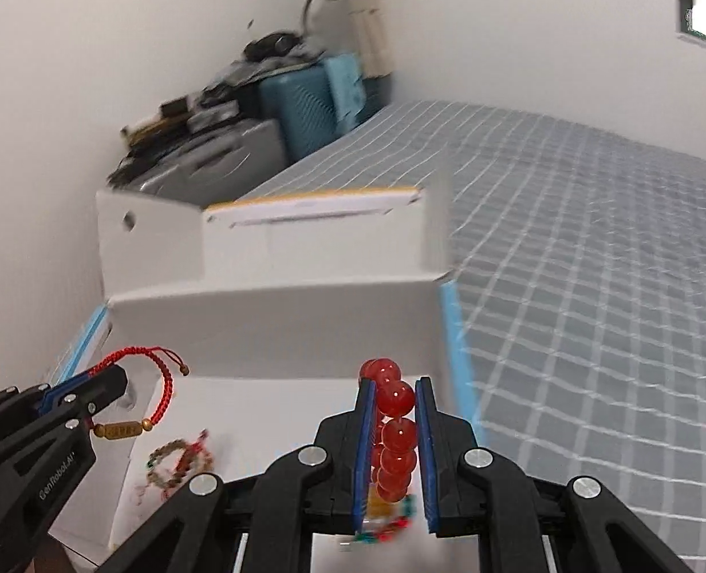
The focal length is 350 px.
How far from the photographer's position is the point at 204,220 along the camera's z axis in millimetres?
520

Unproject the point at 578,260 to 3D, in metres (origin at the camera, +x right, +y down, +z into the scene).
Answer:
(0.334, -0.043, 0.449)

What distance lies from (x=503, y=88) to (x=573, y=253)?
76.1 centimetres

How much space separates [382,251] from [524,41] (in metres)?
0.90

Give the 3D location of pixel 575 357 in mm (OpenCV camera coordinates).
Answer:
(234, 75, 314)

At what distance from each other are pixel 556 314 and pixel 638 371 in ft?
0.41

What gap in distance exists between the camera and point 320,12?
3.379 ft

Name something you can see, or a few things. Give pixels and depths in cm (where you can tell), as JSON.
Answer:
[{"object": "red bead bracelet", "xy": [395, 434]}, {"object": "grey checked cover", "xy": [646, 302], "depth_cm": 35.5}, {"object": "box", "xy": [274, 319], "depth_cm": 29.7}]

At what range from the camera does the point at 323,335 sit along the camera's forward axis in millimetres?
305

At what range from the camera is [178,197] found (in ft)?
2.35

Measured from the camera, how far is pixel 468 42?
0.90 meters

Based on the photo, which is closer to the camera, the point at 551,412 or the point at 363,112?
the point at 551,412

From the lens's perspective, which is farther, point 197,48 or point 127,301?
point 197,48

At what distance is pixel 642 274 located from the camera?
15.84 inches

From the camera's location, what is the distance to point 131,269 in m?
0.35

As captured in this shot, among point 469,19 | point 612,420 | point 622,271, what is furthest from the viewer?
point 469,19

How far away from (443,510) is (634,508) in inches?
10.75

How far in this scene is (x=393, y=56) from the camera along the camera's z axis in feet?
3.53
